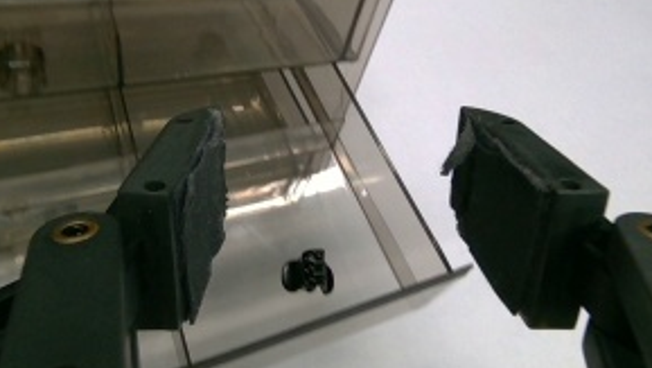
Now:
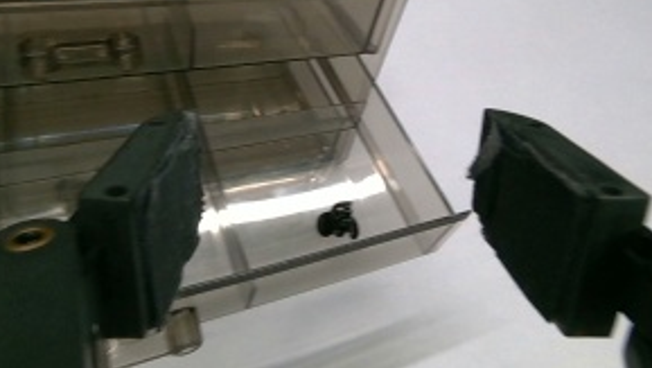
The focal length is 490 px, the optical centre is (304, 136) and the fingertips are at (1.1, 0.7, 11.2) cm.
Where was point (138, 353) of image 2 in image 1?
out of view
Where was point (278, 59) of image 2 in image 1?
[248, 70]
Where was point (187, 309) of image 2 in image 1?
out of view
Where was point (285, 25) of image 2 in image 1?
[254, 29]
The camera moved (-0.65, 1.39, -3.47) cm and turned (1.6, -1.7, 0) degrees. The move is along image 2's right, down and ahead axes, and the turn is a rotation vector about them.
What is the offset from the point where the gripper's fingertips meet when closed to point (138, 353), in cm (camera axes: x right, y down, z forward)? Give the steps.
Same point in image 1: out of view, so can't triangulate
Estimated depth ≈ 12.7 cm
Right of the camera = (x − centre x) × depth / focal length = (138 − 304) × 12.7 / 490 = -4.3 cm
Down from the camera = (y − centre y) × depth / focal length = (353 − 136) × 12.7 / 490 = 5.6 cm
From the fingertips = (right, down, depth) − fingertips = (-4.3, 5.6, 12.7) − (1.1, 0.7, 11.2) = (-5.4, 4.9, 1.5) cm
Between the fingers? no
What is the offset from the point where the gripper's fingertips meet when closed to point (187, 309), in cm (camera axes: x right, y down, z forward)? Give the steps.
Same point in image 1: out of view, so can't triangulate
Estimated depth ≈ 13.9 cm
Right of the camera = (x − centre x) × depth / focal length = (187 − 304) × 13.9 / 490 = -3.3 cm
Down from the camera = (y − centre y) × depth / focal length = (309 − 136) × 13.9 / 490 = 4.9 cm
From the fingertips = (right, down, depth) − fingertips = (-3.3, 4.9, 13.9) − (1.1, 0.7, 11.2) = (-4.4, 4.2, 2.7) cm
Between the fingers? no
